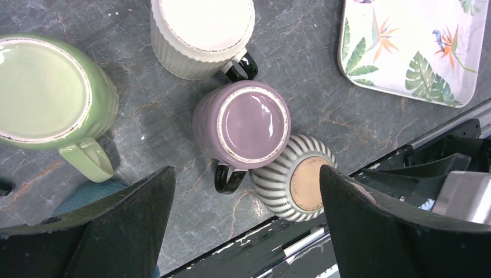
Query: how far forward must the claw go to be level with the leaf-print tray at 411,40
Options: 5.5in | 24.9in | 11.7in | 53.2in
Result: 11.7in
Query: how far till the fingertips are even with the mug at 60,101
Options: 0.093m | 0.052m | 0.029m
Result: 0.052m
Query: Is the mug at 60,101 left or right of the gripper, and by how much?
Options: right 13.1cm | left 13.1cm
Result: left 13.1cm
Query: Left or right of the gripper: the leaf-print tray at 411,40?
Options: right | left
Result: right
